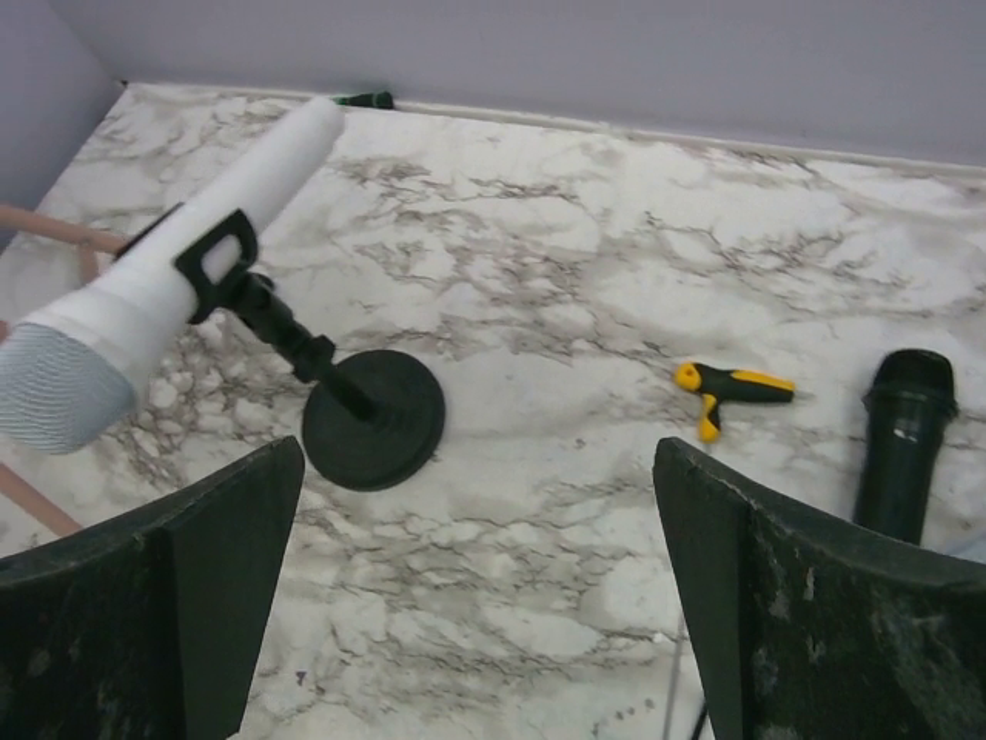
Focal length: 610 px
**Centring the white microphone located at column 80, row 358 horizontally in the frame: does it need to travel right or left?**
right

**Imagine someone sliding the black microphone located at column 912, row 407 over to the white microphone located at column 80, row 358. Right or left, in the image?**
left

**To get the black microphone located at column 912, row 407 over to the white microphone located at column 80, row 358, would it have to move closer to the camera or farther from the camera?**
closer

